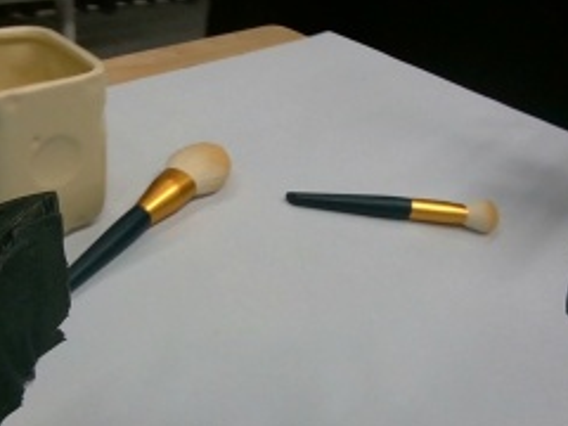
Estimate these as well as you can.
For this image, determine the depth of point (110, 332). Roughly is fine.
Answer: About 11in.
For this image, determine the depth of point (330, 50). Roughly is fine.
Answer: About 28in.
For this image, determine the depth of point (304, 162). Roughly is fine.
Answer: About 18in.
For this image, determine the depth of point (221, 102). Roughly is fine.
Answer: About 21in.
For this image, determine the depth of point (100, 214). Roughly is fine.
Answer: About 13in.
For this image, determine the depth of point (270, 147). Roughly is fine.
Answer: About 18in.
